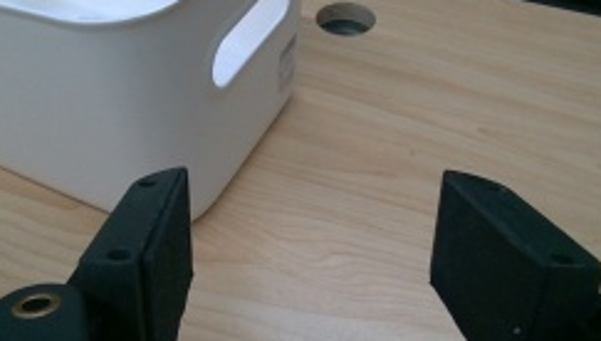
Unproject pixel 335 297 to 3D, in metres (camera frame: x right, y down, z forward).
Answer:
(0.018, 0.068, 0.285)

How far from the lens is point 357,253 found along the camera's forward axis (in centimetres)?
30.4

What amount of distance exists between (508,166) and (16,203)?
1.016ft

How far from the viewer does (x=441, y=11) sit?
463mm

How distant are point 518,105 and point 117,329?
36.8cm

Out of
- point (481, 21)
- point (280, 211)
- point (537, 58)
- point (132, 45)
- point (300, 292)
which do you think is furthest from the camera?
point (481, 21)

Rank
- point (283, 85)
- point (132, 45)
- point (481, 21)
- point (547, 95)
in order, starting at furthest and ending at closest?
point (481, 21) > point (547, 95) > point (283, 85) > point (132, 45)

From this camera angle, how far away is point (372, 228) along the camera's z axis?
31.5 centimetres

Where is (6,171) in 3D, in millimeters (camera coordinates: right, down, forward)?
(-193, 1, 340)

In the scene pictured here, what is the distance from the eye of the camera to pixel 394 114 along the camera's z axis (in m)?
0.379

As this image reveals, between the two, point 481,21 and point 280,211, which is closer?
point 280,211

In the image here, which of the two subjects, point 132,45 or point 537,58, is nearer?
point 132,45

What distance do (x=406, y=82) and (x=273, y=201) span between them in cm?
14.6

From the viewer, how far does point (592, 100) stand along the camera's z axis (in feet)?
1.286

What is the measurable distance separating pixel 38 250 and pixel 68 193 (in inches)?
1.48

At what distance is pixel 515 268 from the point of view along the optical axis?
7.8 centimetres

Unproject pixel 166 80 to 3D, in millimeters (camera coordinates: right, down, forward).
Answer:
(-56, -38, 224)

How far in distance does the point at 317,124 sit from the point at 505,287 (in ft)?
0.969

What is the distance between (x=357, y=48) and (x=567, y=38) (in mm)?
167

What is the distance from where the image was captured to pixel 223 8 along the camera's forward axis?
235 millimetres

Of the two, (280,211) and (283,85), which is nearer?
(280,211)

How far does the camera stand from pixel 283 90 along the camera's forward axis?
346mm

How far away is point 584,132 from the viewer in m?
0.371
